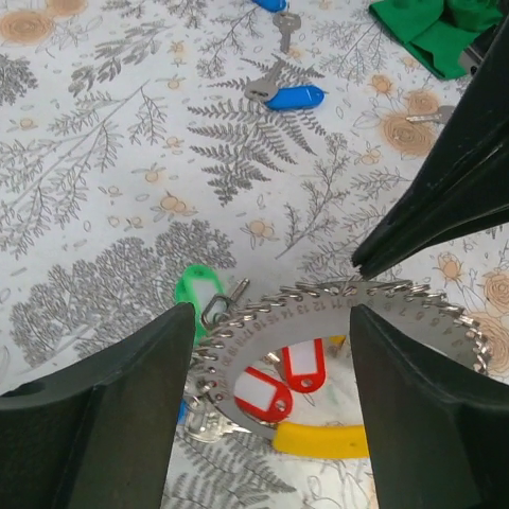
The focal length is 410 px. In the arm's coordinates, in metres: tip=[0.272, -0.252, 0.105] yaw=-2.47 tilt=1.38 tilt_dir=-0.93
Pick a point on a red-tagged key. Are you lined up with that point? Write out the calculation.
Red-tagged key: pixel (262, 395)
Where the gripper would land if lowered vertically: (256, 347)
Error right in the picture ≈ 0.008 m
Error up in the picture ≈ -0.014 m
Picture right, in the arm's axes = (cos(yaw), sin(yaw)) = (cos(-2.47), sin(-2.47)) = (-0.783, -0.622)
Picture up, in the arm's axes = (-sin(yaw), cos(yaw)) = (0.622, -0.783)
Move = error right * picture right + error up * picture up = 0.008 * (-0.783, -0.622) + (-0.014) * (0.622, -0.783) = (-0.015, 0.006) m
New position = tip + move = (0.272, -0.252) + (-0.015, 0.006) = (0.257, -0.246) m
Length of the move = sqrt((-0.015)^2 + 0.006^2) = 0.016 m
Lined up (within 0.02 m)? 0.016 < 0.02, so yes
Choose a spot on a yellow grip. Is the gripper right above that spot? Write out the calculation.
Yellow grip: pixel (337, 442)
Where the gripper would land if lowered vertically: (256, 347)
Error right in the picture ≈ 0.046 m
Error up in the picture ≈ -0.037 m
Picture right, in the arm's axes = (cos(yaw), sin(yaw)) = (cos(-2.47), sin(-2.47)) = (-0.783, -0.622)
Picture up, in the arm's axes = (-sin(yaw), cos(yaw)) = (0.622, -0.783)
Move = error right * picture right + error up * picture up = 0.046 * (-0.783, -0.622) + (-0.037) * (0.622, -0.783) = (-0.059, 0.000) m
New position = tip + move = (0.272, -0.252) + (-0.059, 0.000) = (0.213, -0.252) m
Length of the move = sqrt((-0.059)^2 + 0.000^2) = 0.059 m
Lined up (within 0.02 m)? 0.059 >= 0.02, so no
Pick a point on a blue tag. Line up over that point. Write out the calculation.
Blue tag: pixel (297, 98)
Where the gripper would land if lowered vertically: (256, 347)
Error right in the picture ≈ 0.031 m
Error up in the picture ≈ 0.209 m
Picture right, in the arm's axes = (cos(yaw), sin(yaw)) = (cos(-2.47), sin(-2.47)) = (-0.783, -0.622)
Picture up, in the arm's axes = (-sin(yaw), cos(yaw)) = (0.622, -0.783)
Move = error right * picture right + error up * picture up = 0.031 * (-0.783, -0.622) + 0.209 * (0.622, -0.783) = (0.106, -0.183) m
New position = tip + move = (0.272, -0.252) + (0.106, -0.183) = (0.378, -0.435) m
Length of the move = sqrt(0.106^2 + (-0.183)^2) = 0.211 m
Lined up already (within 0.02 m)? 0.211 >= 0.02, so no
